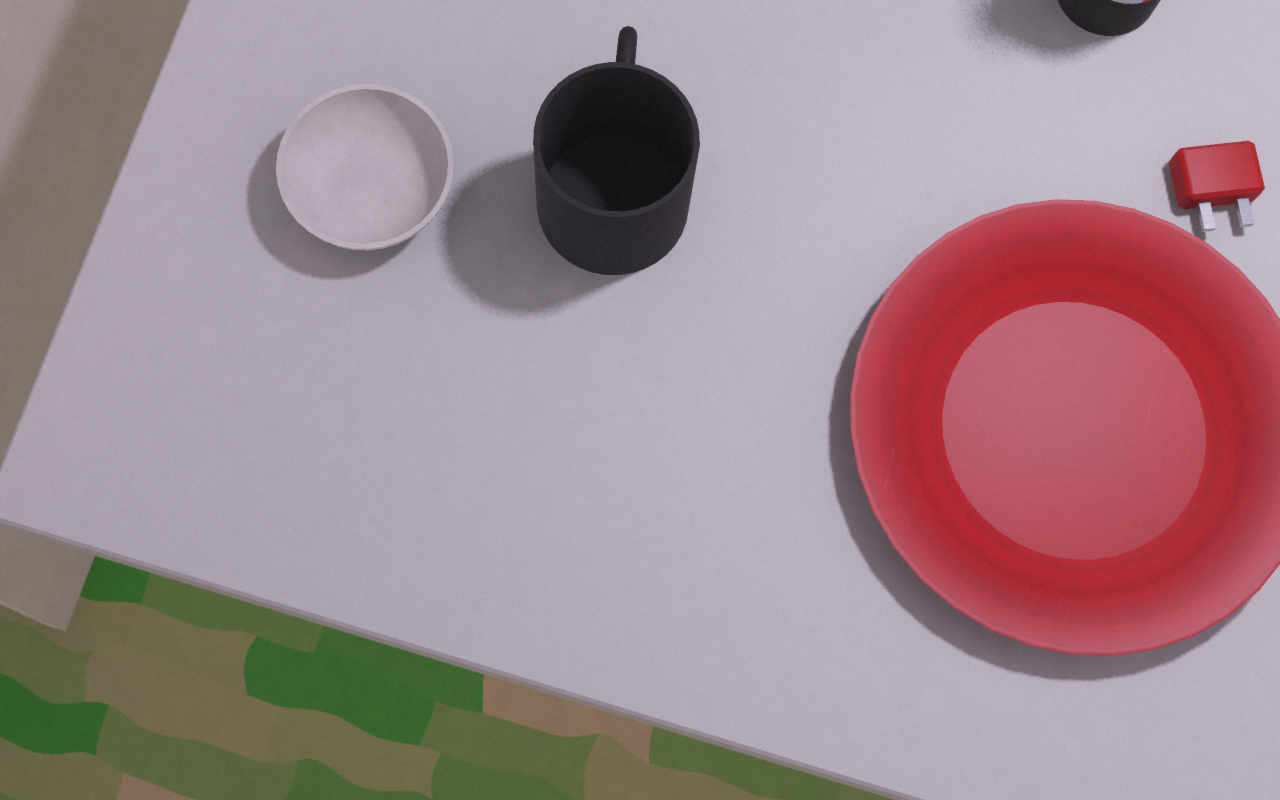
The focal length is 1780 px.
The estimated distance from the charger seen at (1217, 179) to the mug seen at (615, 164) is 0.334 m.
The camera sees the surface at (1096, 554) at a depth of 0.948 m.
The depth of the surface at (1044, 646) is 0.915 m.
